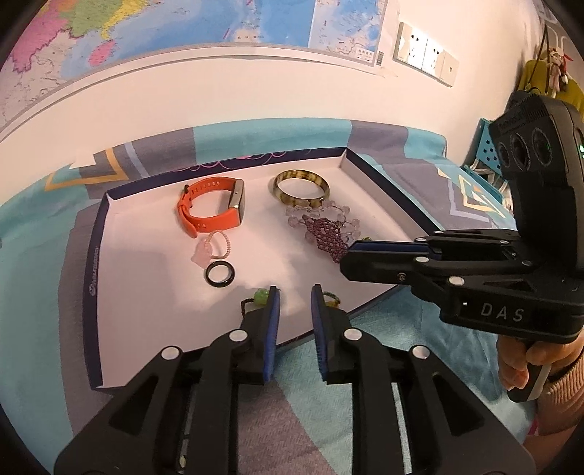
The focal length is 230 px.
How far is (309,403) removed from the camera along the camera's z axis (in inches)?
4.21

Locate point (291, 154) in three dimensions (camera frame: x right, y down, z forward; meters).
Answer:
(-0.003, -0.094, 0.248)

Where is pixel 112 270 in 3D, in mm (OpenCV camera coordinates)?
(-150, 29, 139)

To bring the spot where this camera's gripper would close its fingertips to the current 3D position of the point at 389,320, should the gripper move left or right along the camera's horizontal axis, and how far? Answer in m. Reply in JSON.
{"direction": "right", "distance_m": 0.073}

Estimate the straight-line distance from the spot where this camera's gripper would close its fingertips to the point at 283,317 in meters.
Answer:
0.026

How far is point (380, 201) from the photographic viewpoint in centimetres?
24.9

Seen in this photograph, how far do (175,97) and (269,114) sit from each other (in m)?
0.136

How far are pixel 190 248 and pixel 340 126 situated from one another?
11.75 inches

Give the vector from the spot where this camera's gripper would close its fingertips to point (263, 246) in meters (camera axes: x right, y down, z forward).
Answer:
(-0.025, -0.026, 0.053)

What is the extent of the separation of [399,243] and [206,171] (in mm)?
189

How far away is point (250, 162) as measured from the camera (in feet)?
0.758

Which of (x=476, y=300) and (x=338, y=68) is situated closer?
(x=476, y=300)

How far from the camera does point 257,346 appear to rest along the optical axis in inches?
2.95

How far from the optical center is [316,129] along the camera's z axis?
12.49 inches

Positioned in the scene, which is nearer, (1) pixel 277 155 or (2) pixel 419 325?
(2) pixel 419 325

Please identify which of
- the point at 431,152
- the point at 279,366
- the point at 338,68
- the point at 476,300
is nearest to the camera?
the point at 476,300

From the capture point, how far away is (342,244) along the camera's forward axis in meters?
0.187

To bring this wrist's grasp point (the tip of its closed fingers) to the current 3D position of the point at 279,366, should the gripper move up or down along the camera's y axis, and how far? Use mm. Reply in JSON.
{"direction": "down", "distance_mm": 46}

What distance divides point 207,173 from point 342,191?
0.152 metres

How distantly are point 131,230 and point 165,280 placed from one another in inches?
2.81

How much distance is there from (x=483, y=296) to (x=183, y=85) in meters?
0.328

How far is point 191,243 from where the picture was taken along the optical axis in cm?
17.3

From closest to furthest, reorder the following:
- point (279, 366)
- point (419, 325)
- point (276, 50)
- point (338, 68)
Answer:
point (279, 366), point (419, 325), point (276, 50), point (338, 68)

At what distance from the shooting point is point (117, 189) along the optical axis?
169 millimetres

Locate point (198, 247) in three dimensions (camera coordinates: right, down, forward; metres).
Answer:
(-0.077, 0.010, 0.168)

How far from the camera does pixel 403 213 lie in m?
0.225

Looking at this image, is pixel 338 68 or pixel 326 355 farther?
pixel 338 68
